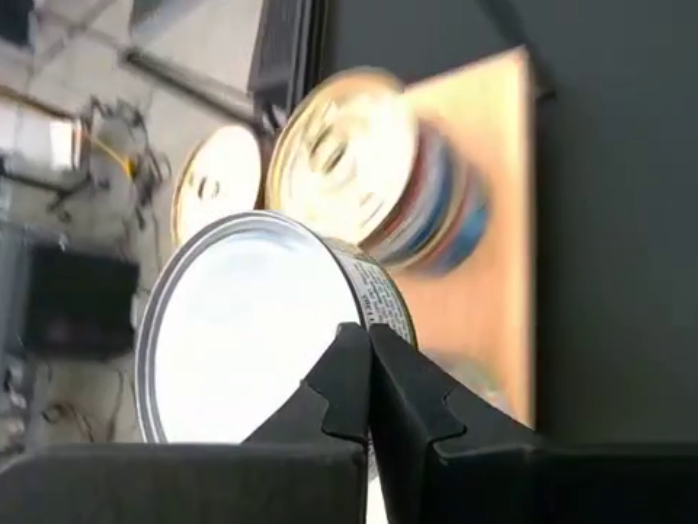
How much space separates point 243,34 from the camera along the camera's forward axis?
79.96 inches

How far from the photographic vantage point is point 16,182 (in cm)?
271.9

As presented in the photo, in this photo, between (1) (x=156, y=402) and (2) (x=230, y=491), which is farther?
(1) (x=156, y=402)

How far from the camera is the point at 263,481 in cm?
3.5

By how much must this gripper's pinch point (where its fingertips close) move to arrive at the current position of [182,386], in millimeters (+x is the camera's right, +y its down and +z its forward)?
(-55, 17, 29)

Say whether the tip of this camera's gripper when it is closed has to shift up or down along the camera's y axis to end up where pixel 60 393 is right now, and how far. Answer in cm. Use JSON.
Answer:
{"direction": "down", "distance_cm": 72.6}

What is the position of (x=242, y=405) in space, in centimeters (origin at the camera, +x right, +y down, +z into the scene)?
(-3.0, 4.0, 13.1)

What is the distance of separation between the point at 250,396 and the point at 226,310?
2.6 cm

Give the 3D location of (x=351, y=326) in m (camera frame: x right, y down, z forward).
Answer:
(0.000, 0.014, 0.101)

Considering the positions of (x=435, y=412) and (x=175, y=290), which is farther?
(x=175, y=290)

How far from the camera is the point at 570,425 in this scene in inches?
10.03

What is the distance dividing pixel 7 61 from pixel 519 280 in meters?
4.486

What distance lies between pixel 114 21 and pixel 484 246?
11.952 feet

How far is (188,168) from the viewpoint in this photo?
0.988ft

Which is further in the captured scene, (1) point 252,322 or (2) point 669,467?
(1) point 252,322

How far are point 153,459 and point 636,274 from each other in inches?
10.61

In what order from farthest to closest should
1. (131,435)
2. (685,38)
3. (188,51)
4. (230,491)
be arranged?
(188,51) → (131,435) → (685,38) → (230,491)

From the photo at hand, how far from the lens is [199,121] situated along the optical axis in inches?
84.62

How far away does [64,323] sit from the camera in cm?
199.6

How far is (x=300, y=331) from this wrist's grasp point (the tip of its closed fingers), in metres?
0.023

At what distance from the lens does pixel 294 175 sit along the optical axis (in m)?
0.236

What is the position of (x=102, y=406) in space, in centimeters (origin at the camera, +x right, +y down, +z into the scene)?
(-122.2, 71.7, 225.7)

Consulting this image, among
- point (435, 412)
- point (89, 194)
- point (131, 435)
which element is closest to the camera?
point (435, 412)

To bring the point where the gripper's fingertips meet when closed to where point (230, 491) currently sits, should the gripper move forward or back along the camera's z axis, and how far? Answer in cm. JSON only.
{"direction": "back", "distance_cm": 7.4}

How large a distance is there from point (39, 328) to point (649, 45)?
7.409 ft

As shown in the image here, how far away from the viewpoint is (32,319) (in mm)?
1905

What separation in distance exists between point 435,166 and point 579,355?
0.136 meters
